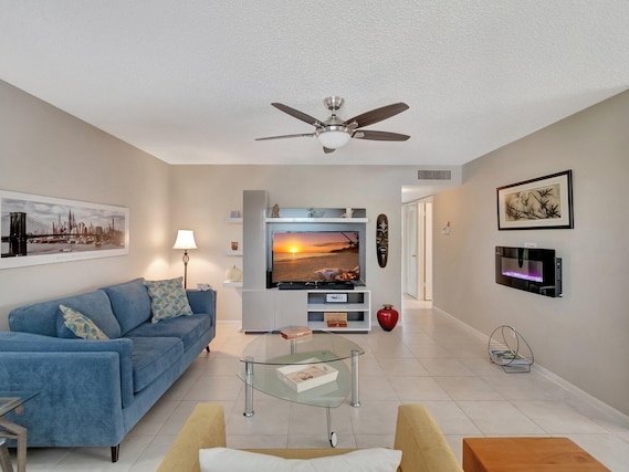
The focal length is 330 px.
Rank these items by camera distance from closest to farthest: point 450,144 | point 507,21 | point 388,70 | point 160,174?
point 507,21
point 388,70
point 450,144
point 160,174

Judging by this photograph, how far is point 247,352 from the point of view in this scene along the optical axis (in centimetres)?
280

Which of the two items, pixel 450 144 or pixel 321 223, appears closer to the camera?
pixel 450 144

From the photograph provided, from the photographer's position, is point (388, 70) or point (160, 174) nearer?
point (388, 70)

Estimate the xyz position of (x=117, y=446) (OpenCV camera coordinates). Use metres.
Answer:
(-1.24, 1.33, 2.09)

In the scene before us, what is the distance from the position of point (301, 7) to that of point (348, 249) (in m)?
3.77

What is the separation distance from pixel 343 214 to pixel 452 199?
6.15 ft

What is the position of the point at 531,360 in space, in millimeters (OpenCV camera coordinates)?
(2284, 1317, 3501)

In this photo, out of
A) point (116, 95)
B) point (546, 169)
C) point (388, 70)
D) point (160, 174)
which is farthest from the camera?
point (160, 174)

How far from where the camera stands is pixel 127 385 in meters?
2.17

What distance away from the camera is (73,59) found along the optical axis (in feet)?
6.95

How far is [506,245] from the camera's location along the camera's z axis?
3990mm

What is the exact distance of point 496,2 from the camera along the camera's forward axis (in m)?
1.60

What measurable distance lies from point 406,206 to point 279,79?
249 inches

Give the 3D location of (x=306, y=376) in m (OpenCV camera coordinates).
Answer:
(-0.05, 0.99, 2.33)

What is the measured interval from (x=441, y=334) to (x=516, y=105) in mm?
3187

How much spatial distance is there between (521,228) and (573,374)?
4.97 ft

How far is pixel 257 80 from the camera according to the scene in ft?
7.82

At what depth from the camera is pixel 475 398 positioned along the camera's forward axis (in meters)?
2.90

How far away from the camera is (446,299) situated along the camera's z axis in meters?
5.76

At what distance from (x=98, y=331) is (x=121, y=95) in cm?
187

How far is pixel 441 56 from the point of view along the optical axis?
6.85 feet

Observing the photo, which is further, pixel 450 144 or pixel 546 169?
pixel 450 144
